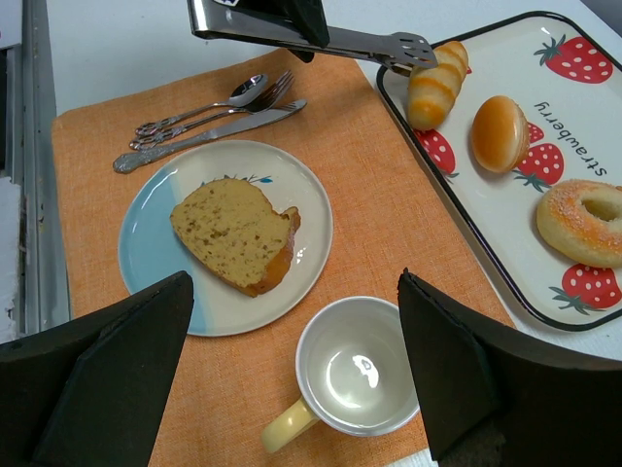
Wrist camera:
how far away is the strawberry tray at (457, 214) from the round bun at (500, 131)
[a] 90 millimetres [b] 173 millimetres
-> a
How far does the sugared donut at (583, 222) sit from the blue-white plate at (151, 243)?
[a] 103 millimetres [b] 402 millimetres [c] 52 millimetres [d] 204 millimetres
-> b
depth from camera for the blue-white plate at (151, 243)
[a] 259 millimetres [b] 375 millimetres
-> b
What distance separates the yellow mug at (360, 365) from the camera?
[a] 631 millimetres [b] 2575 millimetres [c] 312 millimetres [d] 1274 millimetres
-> c
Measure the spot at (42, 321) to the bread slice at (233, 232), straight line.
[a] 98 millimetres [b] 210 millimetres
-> b
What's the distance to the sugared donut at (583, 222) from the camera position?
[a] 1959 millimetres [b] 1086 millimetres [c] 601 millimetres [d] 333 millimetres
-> d
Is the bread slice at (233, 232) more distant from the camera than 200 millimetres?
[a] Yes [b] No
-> a
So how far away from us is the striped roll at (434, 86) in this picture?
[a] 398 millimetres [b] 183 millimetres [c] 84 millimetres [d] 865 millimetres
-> a
